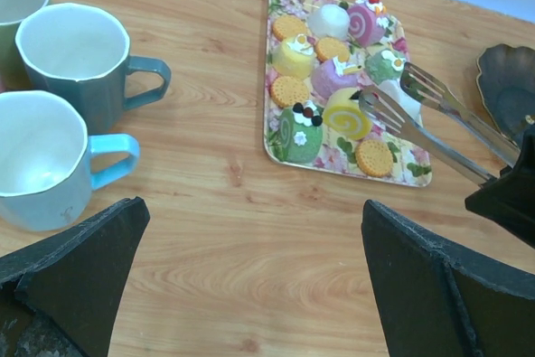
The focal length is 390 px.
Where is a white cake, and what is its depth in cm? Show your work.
Pixel: (329, 18)
Edges: (307, 19), (349, 23)
Apparent span = sqrt((349 - 307)^2 + (23 - 19)^2) = 42 px
Actual span ≈ 5.8 cm
Distance = focal length * actual span / apparent span = 390 * 5.8 / 42 = 53.9 cm
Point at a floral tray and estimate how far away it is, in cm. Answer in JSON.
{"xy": [295, 2], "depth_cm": 57.4}
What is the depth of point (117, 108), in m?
0.360
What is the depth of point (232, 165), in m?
0.425
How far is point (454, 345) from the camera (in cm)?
8.2
